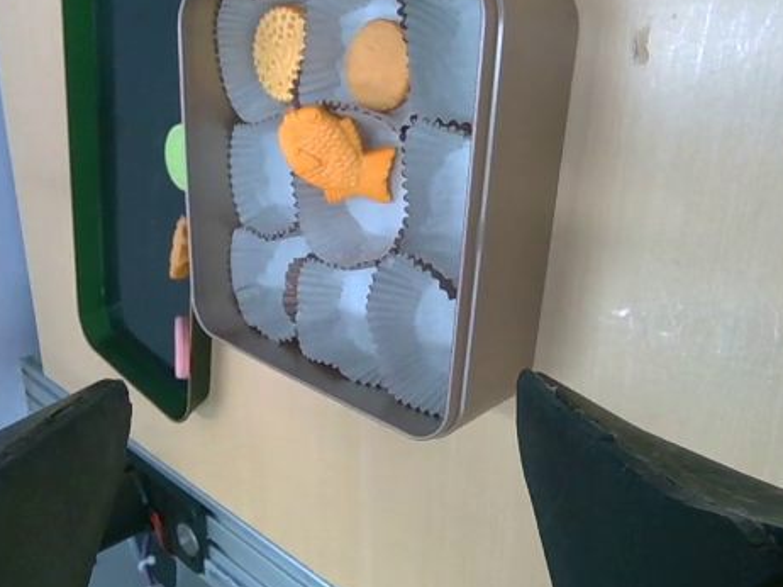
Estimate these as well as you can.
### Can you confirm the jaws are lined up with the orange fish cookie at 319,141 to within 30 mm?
No.

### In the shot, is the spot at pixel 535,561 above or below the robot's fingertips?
Below.

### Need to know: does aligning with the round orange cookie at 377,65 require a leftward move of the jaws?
No.

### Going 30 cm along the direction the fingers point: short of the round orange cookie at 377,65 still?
No.

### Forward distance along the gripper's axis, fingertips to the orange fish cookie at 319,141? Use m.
0.172

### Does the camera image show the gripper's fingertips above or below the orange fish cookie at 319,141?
Below.

